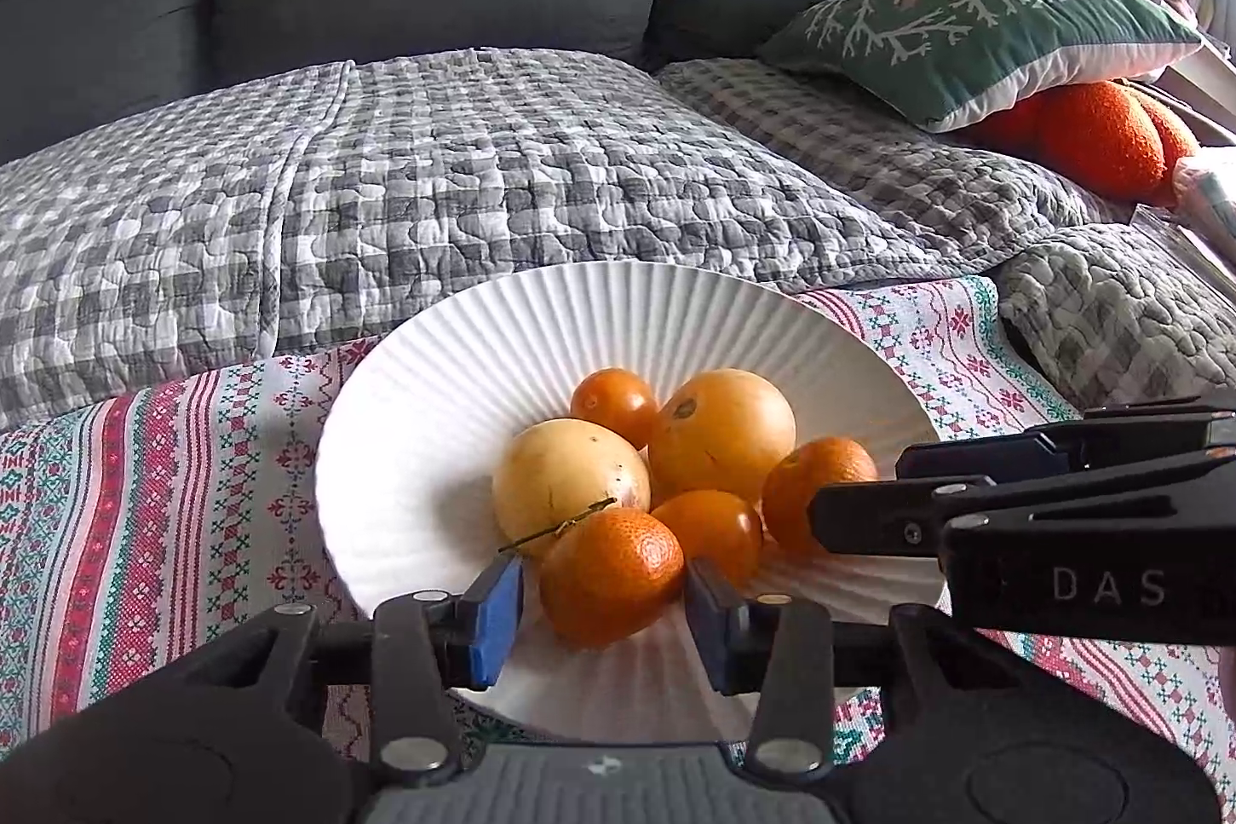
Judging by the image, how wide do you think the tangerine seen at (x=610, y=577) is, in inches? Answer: 1.5 in
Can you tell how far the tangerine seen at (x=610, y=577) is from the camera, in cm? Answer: 14.5 cm
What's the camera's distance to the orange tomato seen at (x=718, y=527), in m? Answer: 0.177 m
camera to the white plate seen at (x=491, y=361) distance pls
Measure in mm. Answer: 247 mm
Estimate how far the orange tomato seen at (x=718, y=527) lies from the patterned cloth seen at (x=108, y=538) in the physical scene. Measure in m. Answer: 0.231 m
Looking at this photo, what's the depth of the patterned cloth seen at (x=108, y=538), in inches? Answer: 7.6 in
